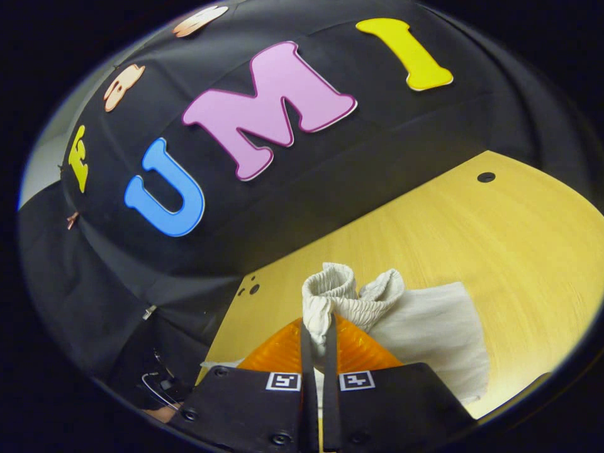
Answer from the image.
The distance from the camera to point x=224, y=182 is 48.0 cm.
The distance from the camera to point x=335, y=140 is 41.4 cm.
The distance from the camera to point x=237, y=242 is 62.7 cm.
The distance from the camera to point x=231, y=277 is 75.4 cm.
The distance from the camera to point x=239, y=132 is 39.3 cm.
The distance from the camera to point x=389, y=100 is 33.7 cm.
